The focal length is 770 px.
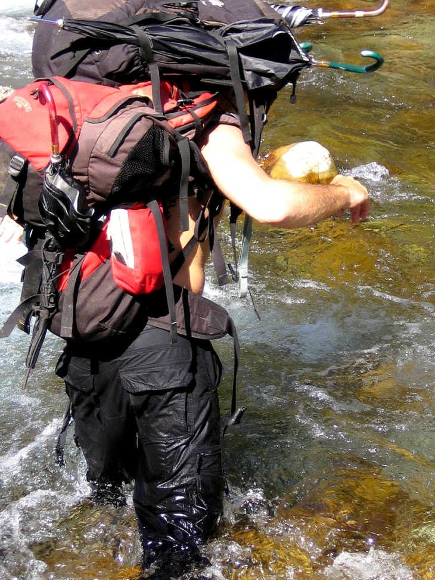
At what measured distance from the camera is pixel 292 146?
21.6ft

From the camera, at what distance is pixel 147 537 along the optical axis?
285 cm

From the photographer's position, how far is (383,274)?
5.41 m

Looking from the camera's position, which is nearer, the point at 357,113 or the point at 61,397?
the point at 61,397

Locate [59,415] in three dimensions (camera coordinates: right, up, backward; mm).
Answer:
(-843, -667, -4069)

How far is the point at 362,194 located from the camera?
8.96ft

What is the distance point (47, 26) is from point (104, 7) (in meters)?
0.20

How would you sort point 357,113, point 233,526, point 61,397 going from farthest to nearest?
1. point 357,113
2. point 61,397
3. point 233,526

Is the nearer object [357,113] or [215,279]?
[215,279]

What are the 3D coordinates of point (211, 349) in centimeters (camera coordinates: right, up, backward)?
(-2, -22, -283)

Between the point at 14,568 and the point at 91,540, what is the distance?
326 mm

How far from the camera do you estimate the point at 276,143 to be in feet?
24.0

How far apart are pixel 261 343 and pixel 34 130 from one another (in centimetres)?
271

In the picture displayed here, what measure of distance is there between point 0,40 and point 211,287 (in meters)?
6.66

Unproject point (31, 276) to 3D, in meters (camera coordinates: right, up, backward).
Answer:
(-0.63, 0.04, -2.59)

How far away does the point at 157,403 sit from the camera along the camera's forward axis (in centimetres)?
266

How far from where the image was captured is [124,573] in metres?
2.99

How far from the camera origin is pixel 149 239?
2.42 m

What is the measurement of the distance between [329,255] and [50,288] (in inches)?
134

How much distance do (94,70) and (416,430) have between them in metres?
2.44

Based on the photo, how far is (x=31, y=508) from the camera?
341 cm

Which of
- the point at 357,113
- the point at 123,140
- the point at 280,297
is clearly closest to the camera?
the point at 123,140

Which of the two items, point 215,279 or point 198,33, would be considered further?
point 215,279
